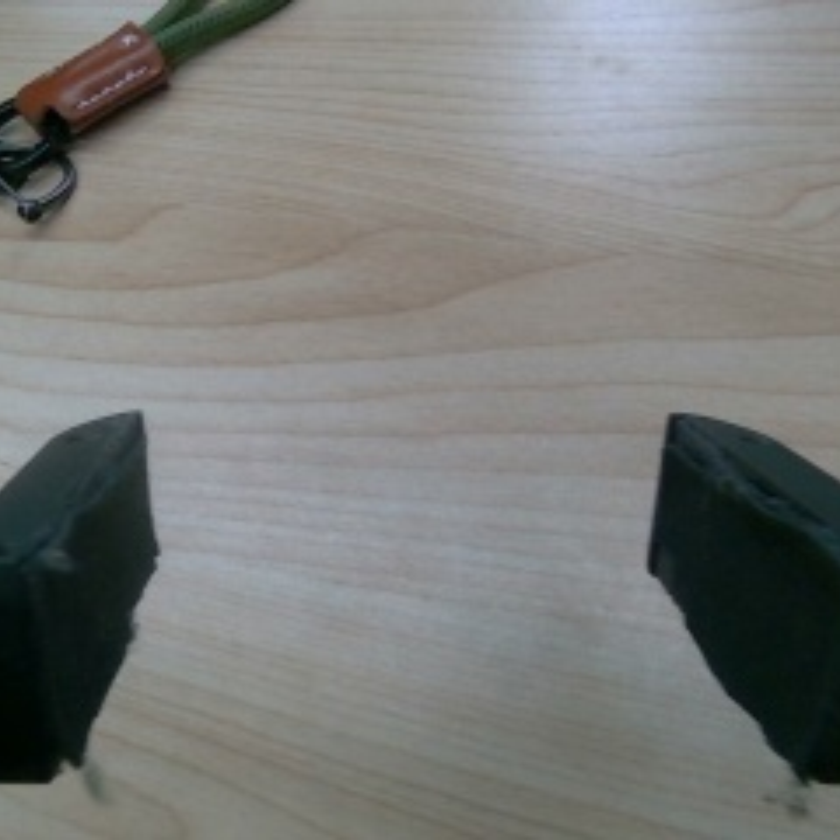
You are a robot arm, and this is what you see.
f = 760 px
the brown leather tag at (113, 75) depth estimate (inches): 7.9
longest side of the brown leather tag at (113, 75) (inches): 1.5
